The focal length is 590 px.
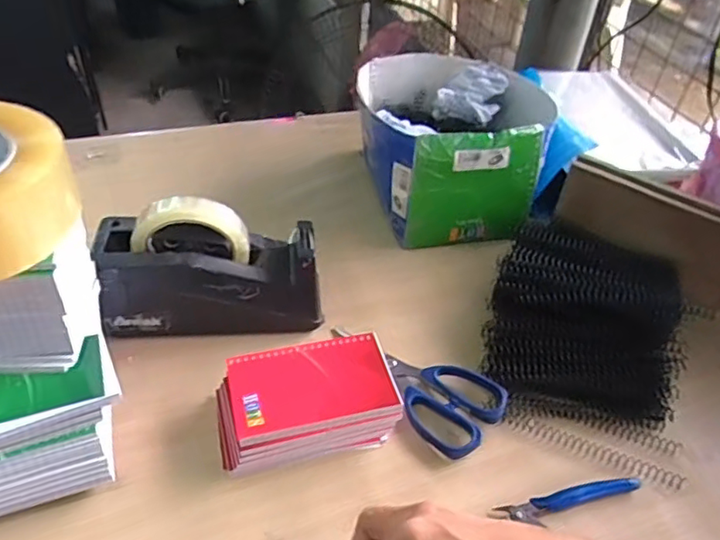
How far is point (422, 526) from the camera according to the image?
1.109 feet

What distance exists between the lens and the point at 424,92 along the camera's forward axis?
2.621 ft

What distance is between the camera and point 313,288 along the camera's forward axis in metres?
0.557

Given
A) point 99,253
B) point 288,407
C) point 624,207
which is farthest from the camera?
point 624,207

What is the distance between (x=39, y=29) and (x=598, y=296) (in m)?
2.062

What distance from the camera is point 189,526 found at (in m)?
0.436

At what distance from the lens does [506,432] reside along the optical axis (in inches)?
20.16

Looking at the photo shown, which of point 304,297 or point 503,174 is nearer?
point 304,297

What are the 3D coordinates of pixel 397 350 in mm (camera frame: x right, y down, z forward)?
(36, 78, 570)

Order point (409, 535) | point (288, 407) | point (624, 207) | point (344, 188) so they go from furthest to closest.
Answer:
point (344, 188) → point (624, 207) → point (288, 407) → point (409, 535)

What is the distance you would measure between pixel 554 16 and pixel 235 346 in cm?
82.1

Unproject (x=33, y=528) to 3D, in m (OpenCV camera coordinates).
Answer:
(-0.240, 0.190, 0.436)

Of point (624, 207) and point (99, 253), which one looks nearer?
point (99, 253)

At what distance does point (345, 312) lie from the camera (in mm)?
610

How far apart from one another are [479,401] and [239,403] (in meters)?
0.213

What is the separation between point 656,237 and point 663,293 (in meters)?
0.100

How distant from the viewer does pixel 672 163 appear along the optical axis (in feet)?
2.466

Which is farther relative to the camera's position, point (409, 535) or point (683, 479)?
point (683, 479)

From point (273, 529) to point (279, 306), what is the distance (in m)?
0.201

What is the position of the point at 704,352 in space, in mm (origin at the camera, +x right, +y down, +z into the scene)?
(356, 85, 602)

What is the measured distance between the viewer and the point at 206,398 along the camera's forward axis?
51.8cm

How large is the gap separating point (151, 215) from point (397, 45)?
2.416ft

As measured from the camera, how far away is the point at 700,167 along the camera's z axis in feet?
2.413
